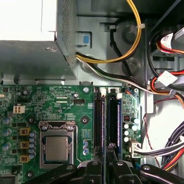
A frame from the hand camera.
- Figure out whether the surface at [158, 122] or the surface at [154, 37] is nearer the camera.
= surface at [154, 37]
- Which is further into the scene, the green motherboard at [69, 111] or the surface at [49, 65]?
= green motherboard at [69, 111]
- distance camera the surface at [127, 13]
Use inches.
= 8.7
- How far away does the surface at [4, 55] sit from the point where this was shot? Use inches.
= 4.1
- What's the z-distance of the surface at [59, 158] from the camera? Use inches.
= 8.1
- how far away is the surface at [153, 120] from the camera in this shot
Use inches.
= 9.1
